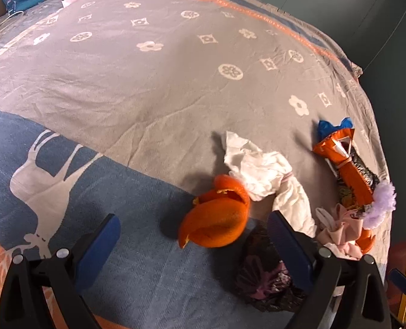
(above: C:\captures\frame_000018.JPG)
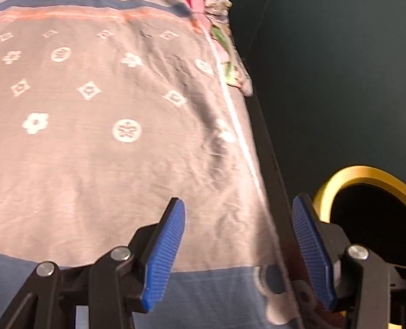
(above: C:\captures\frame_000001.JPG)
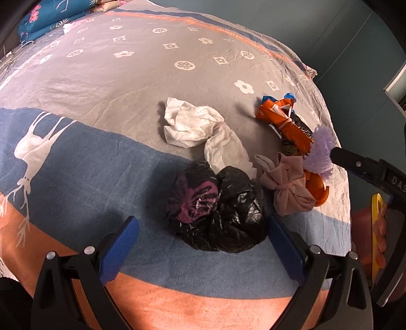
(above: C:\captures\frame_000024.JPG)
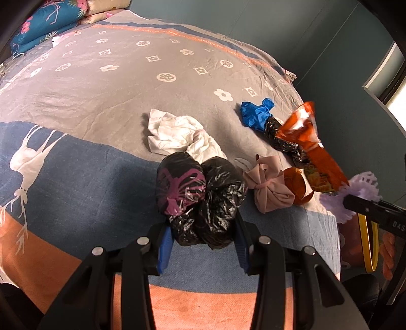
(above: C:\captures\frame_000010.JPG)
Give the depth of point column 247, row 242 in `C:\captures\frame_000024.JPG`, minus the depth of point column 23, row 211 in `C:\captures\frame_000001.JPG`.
-6.9 inches
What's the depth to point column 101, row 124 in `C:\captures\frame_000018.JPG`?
6.7 inches
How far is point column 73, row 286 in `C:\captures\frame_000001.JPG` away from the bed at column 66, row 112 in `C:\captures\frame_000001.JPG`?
15.5 inches
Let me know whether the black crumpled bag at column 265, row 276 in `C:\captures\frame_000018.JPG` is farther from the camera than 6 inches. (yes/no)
no
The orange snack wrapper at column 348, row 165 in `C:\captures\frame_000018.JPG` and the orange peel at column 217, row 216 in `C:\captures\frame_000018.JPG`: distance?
8.3 inches
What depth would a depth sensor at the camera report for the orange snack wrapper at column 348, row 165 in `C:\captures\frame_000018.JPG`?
7.8 inches
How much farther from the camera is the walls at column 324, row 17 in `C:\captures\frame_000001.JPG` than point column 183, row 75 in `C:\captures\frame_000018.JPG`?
22.5 inches
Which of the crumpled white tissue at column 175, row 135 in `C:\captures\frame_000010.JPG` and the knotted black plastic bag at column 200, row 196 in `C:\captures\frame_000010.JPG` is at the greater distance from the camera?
the crumpled white tissue
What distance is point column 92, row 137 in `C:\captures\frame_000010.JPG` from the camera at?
6.3 inches
